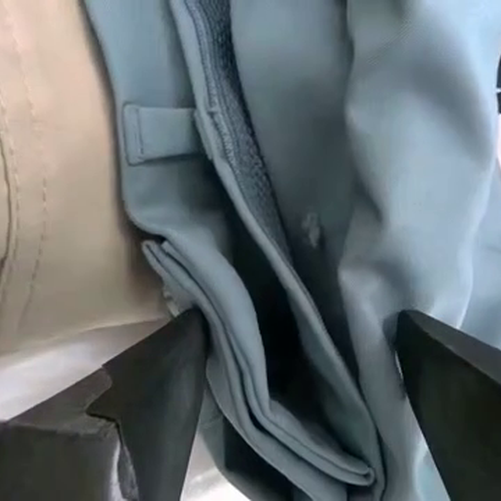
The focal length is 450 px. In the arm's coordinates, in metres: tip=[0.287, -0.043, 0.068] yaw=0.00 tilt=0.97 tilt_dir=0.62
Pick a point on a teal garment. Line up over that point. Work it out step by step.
Teal garment: at (377, 116)
Spot straight below the gripper: (301, 333)
Gap right in the picture ≈ 0.004 m
Gap up in the picture ≈ 0.052 m
Picture right, in the arm's axes = (cos(yaw), sin(yaw)) = (cos(0.00), sin(0.00)) = (1.000, 0.000)
Picture up, in the arm's axes = (-sin(yaw), cos(yaw)) = (0.000, 1.000)
Move = gap right × picture right + gap up × picture up = 0.004 × (1.000, 0.000) + 0.052 × (0.000, 1.000) = (0.004, 0.052) m
Target = tip + move = (0.287, -0.043) + (0.004, 0.052) = (0.291, 0.009) m
Distance to move = √(0.004² + 0.052²) = 0.052 m
Lined up before the move (within 0.02 m)? 0.052 ≥ 0.02, so no
